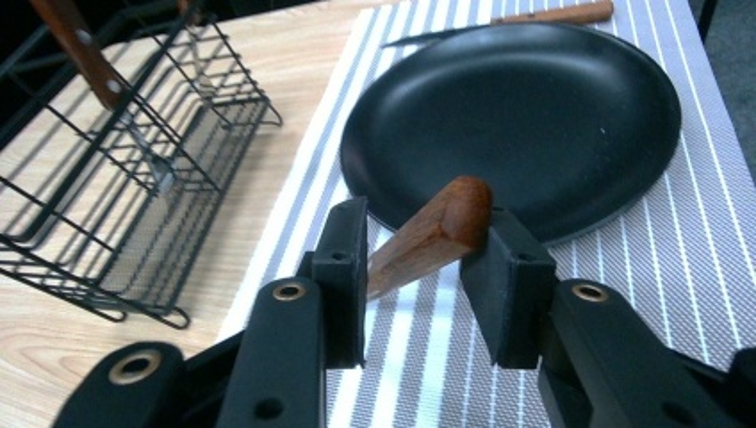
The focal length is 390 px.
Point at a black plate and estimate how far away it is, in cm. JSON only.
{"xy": [532, 106], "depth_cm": 27.7}
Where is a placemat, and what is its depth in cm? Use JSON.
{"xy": [671, 254], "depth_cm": 20.1}
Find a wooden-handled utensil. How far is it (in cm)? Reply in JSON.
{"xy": [444, 232], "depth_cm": 9.1}
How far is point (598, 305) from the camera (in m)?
0.067
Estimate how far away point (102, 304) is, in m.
0.274
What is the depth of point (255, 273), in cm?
27.7
